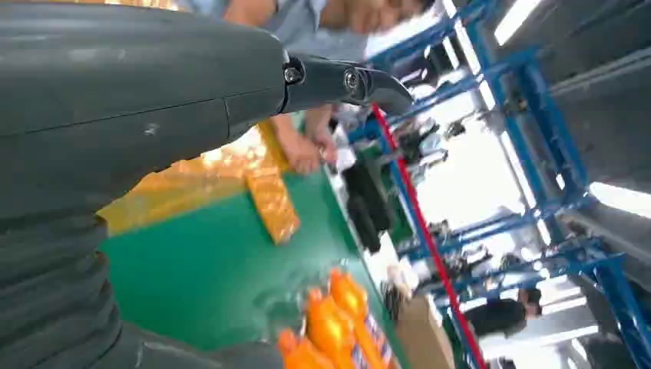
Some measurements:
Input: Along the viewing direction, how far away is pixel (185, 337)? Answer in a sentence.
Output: Pixel (185, 337) sits 32.1 centimetres from the camera.
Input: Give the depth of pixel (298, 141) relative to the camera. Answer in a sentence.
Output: The camera is separated from pixel (298, 141) by 76.1 centimetres.
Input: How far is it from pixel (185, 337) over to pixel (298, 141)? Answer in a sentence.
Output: Measured in 3D, the distance from pixel (185, 337) to pixel (298, 141) is 51.1 centimetres.
